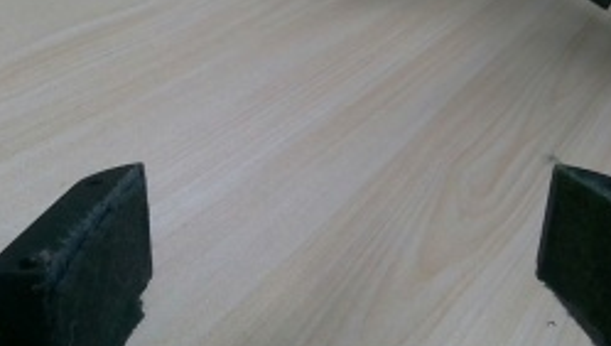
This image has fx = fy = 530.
<question>What's the straight distance from pixel <352, 229> over to pixel <226, 182>?
1) 0.05 m
2) 0.08 m</question>
<answer>1) 0.05 m</answer>
<question>From the camera, how far is pixel <226, 182>?
1) 0.18 m
2) 0.13 m</question>
<answer>1) 0.18 m</answer>
<question>How far is it from pixel <268, 195> over to pixel <214, 92>?
1) 0.05 m
2) 0.10 m</question>
<answer>1) 0.05 m</answer>
<question>I want to know how far pixel <214, 92> is from the camera.
1) 0.21 m
2) 0.04 m
3) 0.07 m
4) 0.12 m</question>
<answer>1) 0.21 m</answer>
<question>how far away is pixel <413, 253> from the camera in this shot
1) 0.39 m
2) 0.19 m
3) 0.09 m
4) 0.81 m</question>
<answer>2) 0.19 m</answer>
<question>Can you tell how far pixel <111, 251> is from the camera?
1) 0.08 m
2) 0.04 m</question>
<answer>1) 0.08 m</answer>
<question>What is the direct line distance between pixel <413, 253> and pixel <111, 251>?
1) 0.06 m
2) 0.13 m
3) 0.03 m
4) 0.27 m</question>
<answer>2) 0.13 m</answer>
